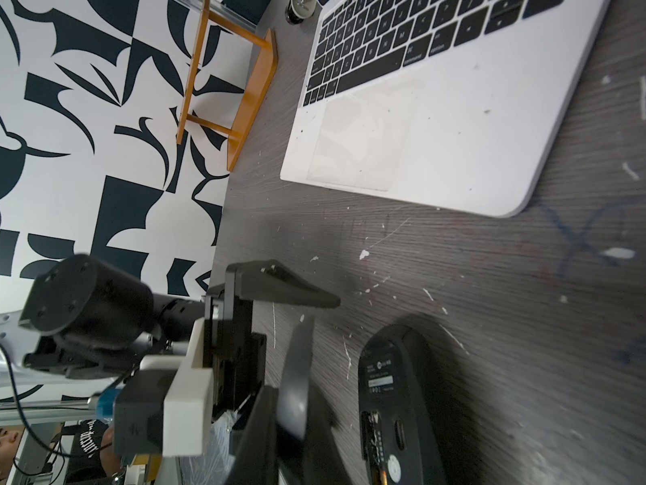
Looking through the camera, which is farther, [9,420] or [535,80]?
[9,420]

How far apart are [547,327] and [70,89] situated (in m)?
0.88

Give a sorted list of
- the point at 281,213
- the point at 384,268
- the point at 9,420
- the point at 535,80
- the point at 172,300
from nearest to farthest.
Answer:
the point at 535,80 → the point at 384,268 → the point at 172,300 → the point at 281,213 → the point at 9,420

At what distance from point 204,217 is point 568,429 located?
2.541ft

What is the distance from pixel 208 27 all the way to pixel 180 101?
0.21 m

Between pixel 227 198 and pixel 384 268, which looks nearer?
pixel 384 268

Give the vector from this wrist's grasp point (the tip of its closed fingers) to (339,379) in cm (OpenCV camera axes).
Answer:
(2.2, 5.4, 13.2)

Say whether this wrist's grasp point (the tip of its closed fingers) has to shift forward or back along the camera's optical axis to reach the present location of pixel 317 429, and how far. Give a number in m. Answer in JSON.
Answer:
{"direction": "back", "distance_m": 0.024}

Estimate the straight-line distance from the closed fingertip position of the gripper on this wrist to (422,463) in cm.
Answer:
7.6

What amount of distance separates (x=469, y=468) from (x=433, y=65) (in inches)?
8.77

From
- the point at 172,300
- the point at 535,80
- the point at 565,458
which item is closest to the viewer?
the point at 565,458

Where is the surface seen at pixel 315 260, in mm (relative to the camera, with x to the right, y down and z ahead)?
(-11, 18, 289)

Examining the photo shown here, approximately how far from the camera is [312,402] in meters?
0.08

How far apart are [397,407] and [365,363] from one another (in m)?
0.03

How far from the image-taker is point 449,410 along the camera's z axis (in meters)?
0.15

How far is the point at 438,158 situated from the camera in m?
0.18

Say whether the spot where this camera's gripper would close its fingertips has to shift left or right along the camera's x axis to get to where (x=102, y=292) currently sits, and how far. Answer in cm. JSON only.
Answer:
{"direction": "left", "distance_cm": 14.3}

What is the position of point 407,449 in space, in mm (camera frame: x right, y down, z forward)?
(40, 93, 135)

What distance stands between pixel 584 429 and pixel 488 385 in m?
0.03

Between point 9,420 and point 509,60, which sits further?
point 9,420

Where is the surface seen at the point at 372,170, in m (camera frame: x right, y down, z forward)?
(0.038, -0.055, 0.229)

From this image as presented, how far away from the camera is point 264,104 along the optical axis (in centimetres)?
54.9

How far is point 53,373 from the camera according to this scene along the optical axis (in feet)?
0.75

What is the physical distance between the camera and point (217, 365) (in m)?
0.21

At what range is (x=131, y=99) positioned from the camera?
627mm

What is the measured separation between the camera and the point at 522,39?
15.1 cm

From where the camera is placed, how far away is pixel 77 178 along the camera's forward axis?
0.58 metres
